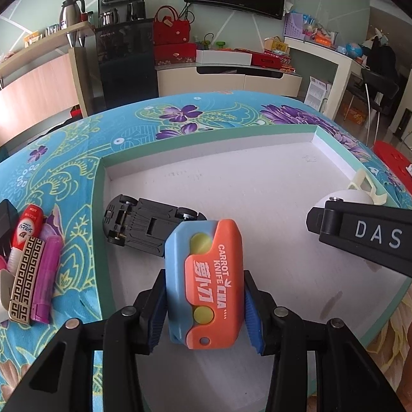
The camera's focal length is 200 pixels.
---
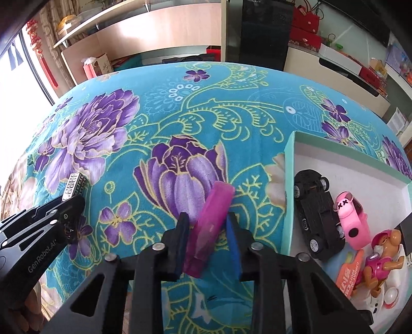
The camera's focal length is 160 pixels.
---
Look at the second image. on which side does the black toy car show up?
Right.

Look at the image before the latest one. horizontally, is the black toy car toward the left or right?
Left.

